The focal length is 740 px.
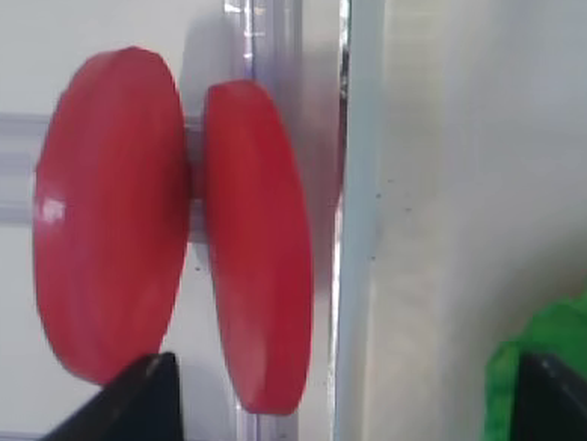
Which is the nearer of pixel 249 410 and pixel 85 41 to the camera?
pixel 249 410

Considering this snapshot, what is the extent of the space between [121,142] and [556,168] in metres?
0.123

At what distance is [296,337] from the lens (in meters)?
0.150

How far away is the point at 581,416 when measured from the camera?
0.092m

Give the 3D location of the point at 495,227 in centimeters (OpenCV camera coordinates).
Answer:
(6.1, 0.2, 21.9)

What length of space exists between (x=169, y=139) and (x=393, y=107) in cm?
6.4

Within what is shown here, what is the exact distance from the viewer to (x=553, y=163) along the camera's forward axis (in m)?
0.210

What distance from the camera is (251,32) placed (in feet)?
0.687

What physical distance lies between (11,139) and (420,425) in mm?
158

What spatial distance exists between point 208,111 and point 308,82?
4.3cm

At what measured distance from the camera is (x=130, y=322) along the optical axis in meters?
0.173

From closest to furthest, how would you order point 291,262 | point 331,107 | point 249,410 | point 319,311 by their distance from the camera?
1. point 291,262
2. point 249,410
3. point 331,107
4. point 319,311

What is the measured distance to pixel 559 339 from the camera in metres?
0.205

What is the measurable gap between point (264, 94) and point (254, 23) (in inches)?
1.93

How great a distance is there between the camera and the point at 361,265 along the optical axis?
9.02 inches

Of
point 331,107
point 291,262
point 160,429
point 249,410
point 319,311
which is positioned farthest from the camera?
point 319,311

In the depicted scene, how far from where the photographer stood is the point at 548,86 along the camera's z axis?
0.665 feet

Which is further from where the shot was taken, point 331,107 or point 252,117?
point 331,107

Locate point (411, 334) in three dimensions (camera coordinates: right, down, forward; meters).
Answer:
(0.038, 0.036, 0.235)

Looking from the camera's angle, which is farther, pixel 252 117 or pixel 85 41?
pixel 85 41

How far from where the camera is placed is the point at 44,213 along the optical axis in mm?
145

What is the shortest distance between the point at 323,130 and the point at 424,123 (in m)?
0.030

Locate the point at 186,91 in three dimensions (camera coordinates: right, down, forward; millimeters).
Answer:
(-31, -38, 217)
